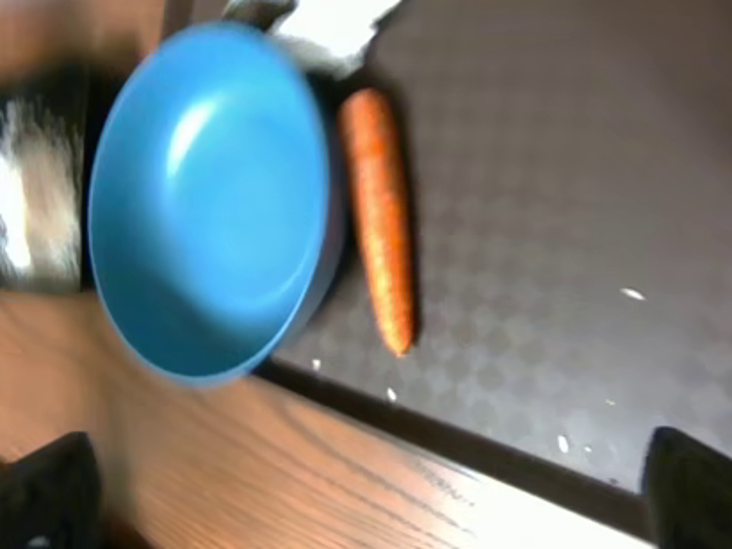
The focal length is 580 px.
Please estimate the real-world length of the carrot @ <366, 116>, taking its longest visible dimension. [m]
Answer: 0.137 metres
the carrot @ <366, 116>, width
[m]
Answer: 0.025 metres
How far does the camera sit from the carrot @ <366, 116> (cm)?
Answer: 29.4 centimetres
